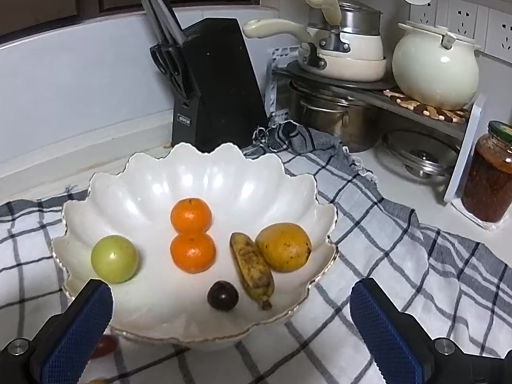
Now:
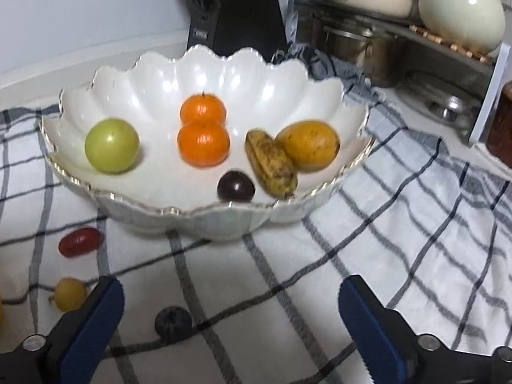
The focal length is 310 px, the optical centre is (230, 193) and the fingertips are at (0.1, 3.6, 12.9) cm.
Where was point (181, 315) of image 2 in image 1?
out of view
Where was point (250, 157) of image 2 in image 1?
[234, 260]
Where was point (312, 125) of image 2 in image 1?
[286, 233]
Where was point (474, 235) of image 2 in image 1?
[438, 306]
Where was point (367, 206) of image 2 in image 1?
[338, 294]
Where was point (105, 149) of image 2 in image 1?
[110, 267]
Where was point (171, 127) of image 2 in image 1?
[164, 229]
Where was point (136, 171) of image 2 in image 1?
[138, 278]
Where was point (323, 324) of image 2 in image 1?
out of view
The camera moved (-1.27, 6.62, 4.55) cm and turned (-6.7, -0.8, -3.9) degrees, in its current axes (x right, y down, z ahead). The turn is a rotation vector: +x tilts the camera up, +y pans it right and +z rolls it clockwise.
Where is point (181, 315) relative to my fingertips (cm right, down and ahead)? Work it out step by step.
Same point in image 1: out of view, so can't triangulate
Depth by eye ≈ 16.4 cm
Right of the camera ≈ -2.8 cm
Down from the camera ≈ 6.9 cm
From the fingertips = (right, down, depth) − fingertips = (-2.8, 6.9, 16.4) − (0.1, 3.6, 12.9) = (-2.9, 3.3, 3.5) cm
Would the fingertips close on that exact spot? no
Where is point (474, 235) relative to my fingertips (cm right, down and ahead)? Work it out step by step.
Same point in image 1: (438, 306)
Lens distortion: too large to triangulate
Depth by eye ≈ 22.7 cm
Right of the camera ≈ 23.4 cm
Down from the camera ≈ 4.1 cm
From the fingertips = (right, down, depth) − fingertips = (23.4, 4.1, 22.7) − (0.1, 3.6, 12.9) = (23.3, 0.5, 9.8) cm
Would the fingertips close on that exact spot? no
